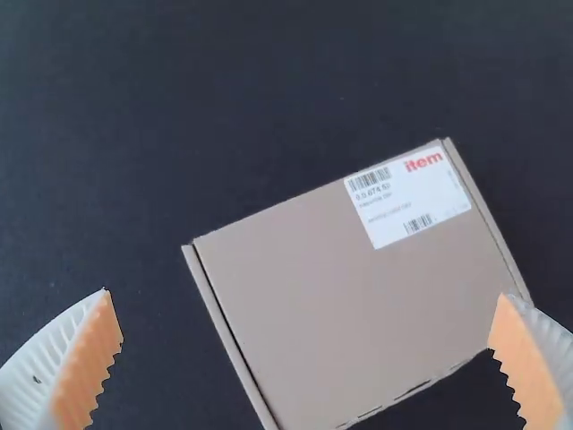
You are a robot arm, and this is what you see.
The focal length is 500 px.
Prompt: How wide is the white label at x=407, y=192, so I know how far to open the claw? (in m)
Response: ~0.045 m.

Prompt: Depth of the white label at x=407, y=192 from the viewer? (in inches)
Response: ~11.1 in.

